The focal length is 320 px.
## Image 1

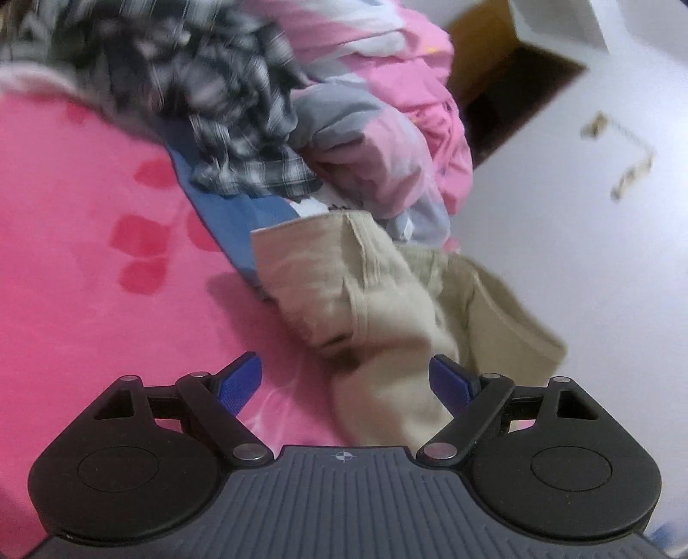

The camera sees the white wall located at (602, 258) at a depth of 118 cm.
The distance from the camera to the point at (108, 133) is 22 cm.
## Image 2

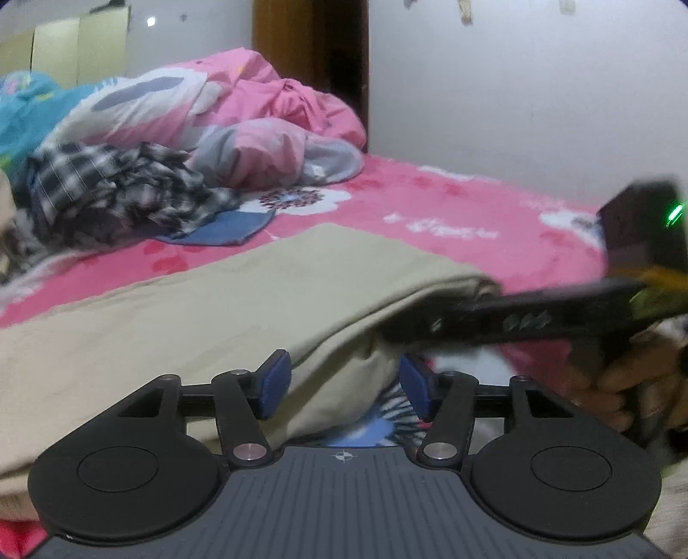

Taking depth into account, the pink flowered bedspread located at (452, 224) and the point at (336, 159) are 36 cm apart.
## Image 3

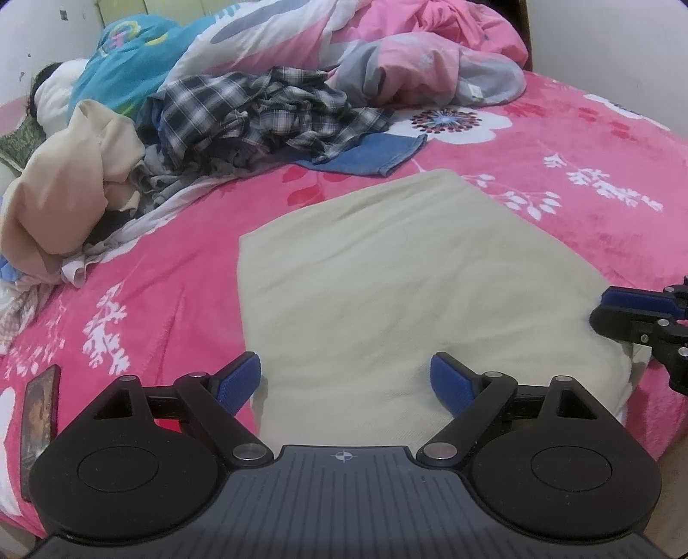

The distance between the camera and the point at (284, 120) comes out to 45 cm.
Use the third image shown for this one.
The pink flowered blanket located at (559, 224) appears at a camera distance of 25 cm.
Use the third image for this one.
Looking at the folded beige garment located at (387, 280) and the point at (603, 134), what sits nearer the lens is the folded beige garment located at (387, 280).
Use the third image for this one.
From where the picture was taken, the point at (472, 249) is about 21 cm away.
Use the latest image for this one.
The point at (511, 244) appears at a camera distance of 21 cm.
